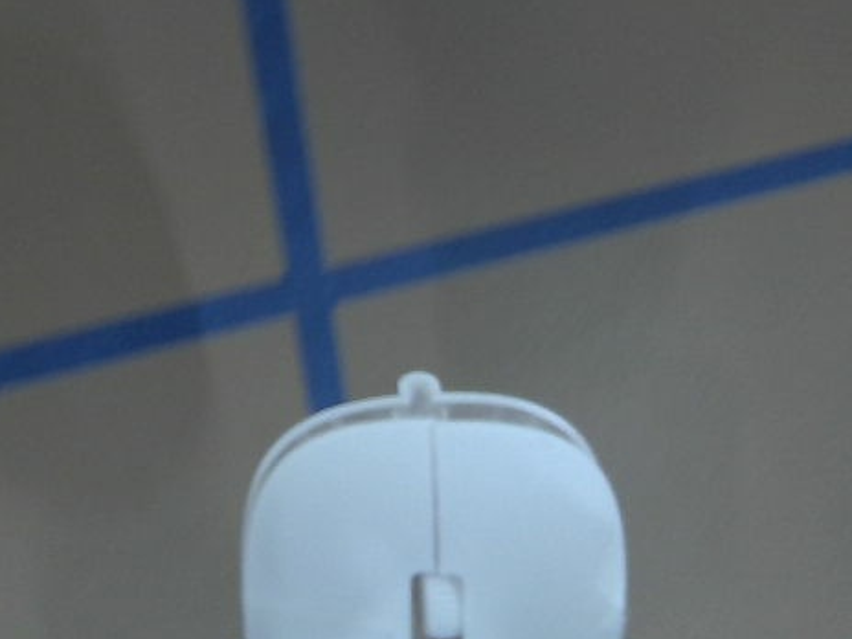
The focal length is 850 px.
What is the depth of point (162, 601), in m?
0.23
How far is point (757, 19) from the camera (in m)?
0.22
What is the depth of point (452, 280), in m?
0.22
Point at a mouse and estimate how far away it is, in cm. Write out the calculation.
Location: (434, 533)
Endpoints: (245, 515), (621, 515)
Size in the image = 621 - 245 = 376 px
Actual size ≈ 5.7 cm
Depth = focal length · actual size / size in the image = 850 · 5.7 / 376 = 12.9 cm
